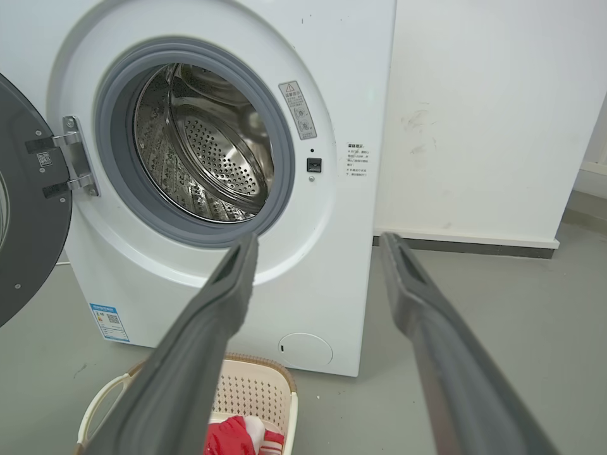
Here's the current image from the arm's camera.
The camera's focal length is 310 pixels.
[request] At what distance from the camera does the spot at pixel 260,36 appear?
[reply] Approx. 408 mm.
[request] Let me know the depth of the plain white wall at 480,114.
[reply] Approx. 906 mm.
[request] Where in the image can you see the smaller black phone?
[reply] No smaller black phone visible.
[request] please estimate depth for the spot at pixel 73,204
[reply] Approx. 587 mm.
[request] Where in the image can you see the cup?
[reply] Not in this picture.
